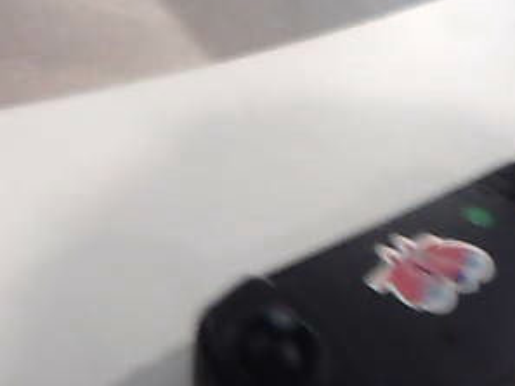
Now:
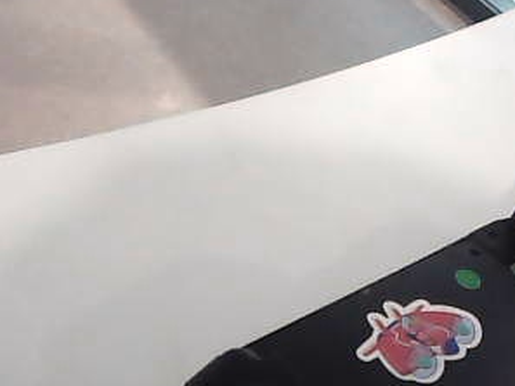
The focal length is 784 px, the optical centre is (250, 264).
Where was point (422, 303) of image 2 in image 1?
[433, 239]
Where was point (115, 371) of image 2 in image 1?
[138, 304]
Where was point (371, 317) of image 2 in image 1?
[384, 251]
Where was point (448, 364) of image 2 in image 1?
[461, 297]
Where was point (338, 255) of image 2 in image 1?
[354, 199]
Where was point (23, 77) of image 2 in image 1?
[48, 59]
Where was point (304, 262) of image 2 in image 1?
[320, 206]
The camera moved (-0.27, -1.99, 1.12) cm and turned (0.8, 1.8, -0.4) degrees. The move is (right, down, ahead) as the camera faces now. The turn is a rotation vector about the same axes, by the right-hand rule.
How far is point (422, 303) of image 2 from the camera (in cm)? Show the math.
In image 1: (433, 239)
Lens distortion: small
Corrected for the turn = (433, 239) rotated by (-0.8, -1.8, 0.4) degrees = (407, 251)
Shift in y = 251 - 303 = -52 px
Pixels from centre = 251 - 264 = -13 px
Depth = (focal length · move down - pixels from centre · move ahead) / shift = (784 · (-1.99) - (-13) · 1.12) / (-52) = (-1560.16 - (-14.56)) / (-52) = -1545.6 / (-52) = 29.7 cm
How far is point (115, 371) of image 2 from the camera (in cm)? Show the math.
In image 1: (138, 304)
Lens distortion: small
Corrected for the turn = (138, 304) rotated by (-0.8, -1.8, 0.4) degrees = (112, 314)
Shift in y = 314 - 371 = -57 px
Pixels from centre = 314 - 264 = 50 px
Depth = (focal length · move down - pixels from centre · move ahead) / shift = (784 · (-1.99) - 50 · 1.12) / (-57) = (-1560.16 - 56) / (-57) = -1616.16 / (-57) = 28.4 cm
